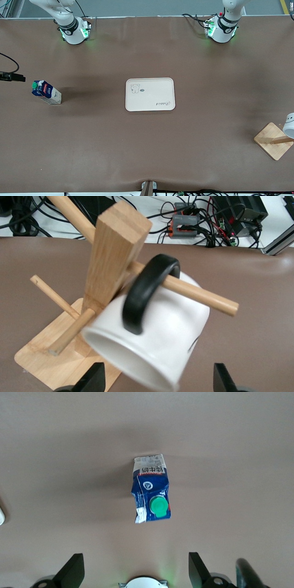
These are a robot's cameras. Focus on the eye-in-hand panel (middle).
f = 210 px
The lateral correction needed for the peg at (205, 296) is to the right.
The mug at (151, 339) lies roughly 4 centimetres from the fingertips.
